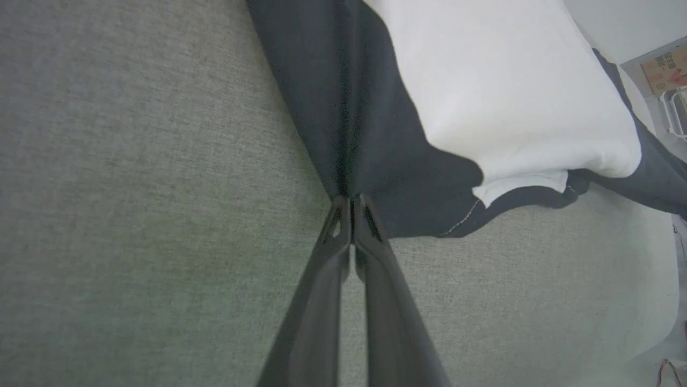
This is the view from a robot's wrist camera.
Query: In this picture, how far from the camera is pixel (520, 263)? Use centimeters.
Result: It's roughly 21.8 cm from the lens.
Query: How far is pixel (492, 250) from where the picture was taken? Use centimeters.
Result: Around 21.0 cm.
Query: Compute the norm of the vector from pixel (520, 263) to pixel (492, 250). Use centimeters.
Result: It's about 3.4 cm.
